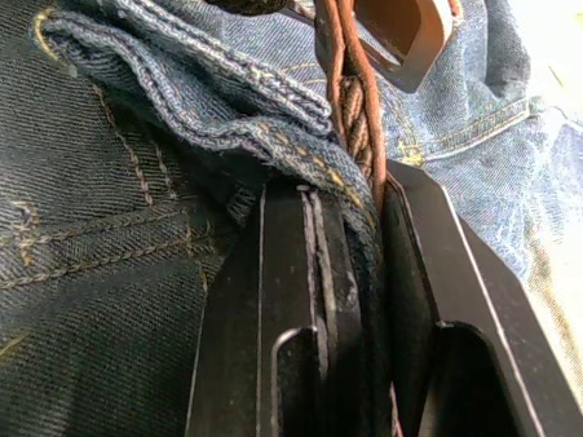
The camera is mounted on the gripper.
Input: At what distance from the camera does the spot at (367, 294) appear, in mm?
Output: approximately 72mm
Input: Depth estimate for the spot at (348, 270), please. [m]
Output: approximately 0.069m
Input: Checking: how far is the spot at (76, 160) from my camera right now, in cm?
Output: approximately 9.5cm
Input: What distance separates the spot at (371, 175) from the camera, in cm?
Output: approximately 8.2cm
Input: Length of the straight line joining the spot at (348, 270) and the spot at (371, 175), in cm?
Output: approximately 2.0cm
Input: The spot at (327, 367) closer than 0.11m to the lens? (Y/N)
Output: Y
